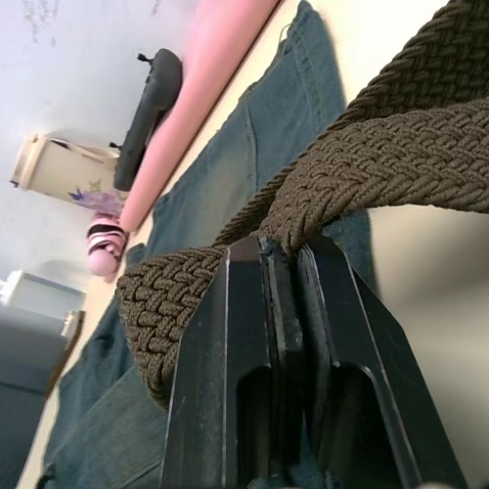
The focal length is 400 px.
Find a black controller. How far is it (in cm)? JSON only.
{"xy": [148, 87], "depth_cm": 48.7}
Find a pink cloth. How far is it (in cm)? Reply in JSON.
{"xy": [209, 72], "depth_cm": 44.7}
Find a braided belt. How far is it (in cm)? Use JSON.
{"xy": [465, 153], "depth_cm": 7.4}
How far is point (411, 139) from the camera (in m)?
0.079
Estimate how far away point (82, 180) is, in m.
0.645
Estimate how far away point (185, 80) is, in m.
0.478
